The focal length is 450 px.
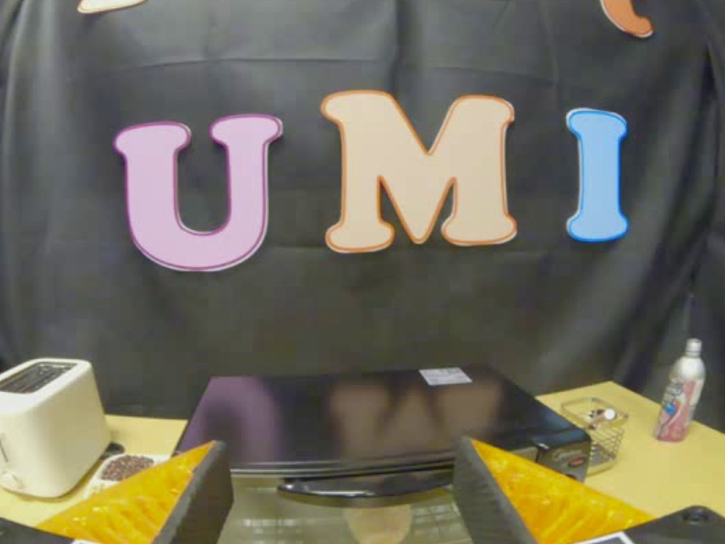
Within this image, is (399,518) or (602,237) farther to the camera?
(602,237)

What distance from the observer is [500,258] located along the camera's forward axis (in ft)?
2.625

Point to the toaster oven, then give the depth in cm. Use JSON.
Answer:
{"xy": [367, 473], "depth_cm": 29.7}

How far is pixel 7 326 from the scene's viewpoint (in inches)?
26.73

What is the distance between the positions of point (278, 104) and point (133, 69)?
0.959 feet

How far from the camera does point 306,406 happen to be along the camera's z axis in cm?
41.6

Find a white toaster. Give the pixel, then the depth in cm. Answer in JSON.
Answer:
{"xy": [36, 425], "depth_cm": 40.1}

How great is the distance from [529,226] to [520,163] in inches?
5.38

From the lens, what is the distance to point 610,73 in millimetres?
780

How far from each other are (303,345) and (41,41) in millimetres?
883

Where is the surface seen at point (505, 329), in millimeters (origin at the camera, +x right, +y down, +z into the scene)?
(272, 126, 822)

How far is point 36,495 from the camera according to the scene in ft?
1.292

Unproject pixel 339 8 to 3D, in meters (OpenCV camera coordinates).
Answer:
(-0.039, -0.560, 0.698)

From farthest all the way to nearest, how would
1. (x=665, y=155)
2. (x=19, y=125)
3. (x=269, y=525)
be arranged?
(x=665, y=155) → (x=19, y=125) → (x=269, y=525)

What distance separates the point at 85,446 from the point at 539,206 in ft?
2.919

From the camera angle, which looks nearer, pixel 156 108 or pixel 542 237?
pixel 156 108

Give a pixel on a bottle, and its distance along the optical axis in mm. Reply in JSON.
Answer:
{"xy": [680, 391], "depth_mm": 549}

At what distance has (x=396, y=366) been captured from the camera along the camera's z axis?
31.54 inches

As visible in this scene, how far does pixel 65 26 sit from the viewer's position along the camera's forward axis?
61.7cm

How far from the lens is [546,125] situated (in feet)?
2.553
